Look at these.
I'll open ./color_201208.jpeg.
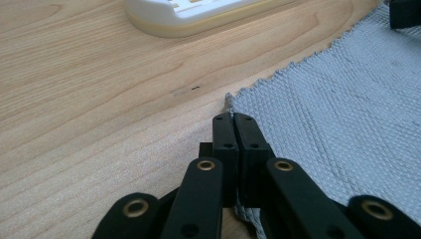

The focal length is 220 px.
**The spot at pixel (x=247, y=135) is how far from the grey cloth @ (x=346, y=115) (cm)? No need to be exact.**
7 centimetres

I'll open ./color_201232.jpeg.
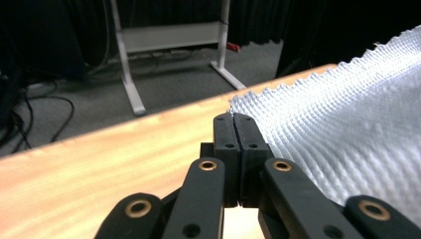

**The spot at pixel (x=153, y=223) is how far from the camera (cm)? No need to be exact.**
5 centimetres

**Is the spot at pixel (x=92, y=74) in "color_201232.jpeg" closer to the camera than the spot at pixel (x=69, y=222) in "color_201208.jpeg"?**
no

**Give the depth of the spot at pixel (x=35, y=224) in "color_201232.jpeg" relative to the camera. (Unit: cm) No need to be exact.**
21 centimetres

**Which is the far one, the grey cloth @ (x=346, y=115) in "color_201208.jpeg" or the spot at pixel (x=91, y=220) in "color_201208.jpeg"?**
the grey cloth @ (x=346, y=115) in "color_201208.jpeg"

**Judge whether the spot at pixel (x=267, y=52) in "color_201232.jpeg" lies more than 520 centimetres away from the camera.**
no

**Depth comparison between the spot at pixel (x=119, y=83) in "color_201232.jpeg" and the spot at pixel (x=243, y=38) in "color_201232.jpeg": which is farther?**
the spot at pixel (x=243, y=38) in "color_201232.jpeg"

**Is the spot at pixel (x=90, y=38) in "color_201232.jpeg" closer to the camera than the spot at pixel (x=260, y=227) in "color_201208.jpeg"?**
no

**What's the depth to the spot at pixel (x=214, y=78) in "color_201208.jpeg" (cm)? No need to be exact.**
14 centimetres

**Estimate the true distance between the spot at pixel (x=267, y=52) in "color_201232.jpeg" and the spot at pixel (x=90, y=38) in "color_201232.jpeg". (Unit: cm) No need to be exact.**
157 centimetres

